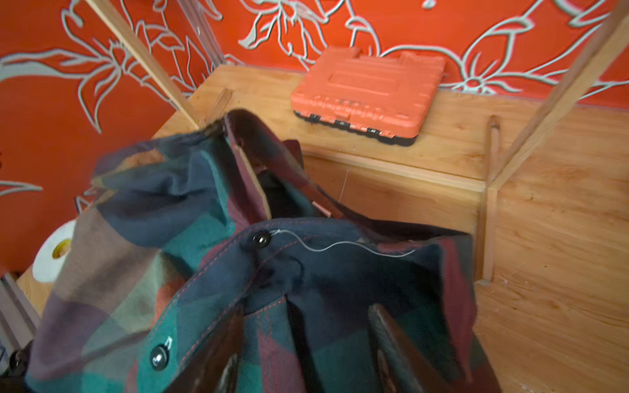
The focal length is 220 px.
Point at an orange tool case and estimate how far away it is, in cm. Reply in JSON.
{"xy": [370, 96], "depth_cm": 41.7}
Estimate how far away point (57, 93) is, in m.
0.469
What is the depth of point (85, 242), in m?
0.163
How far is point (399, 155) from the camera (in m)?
0.407
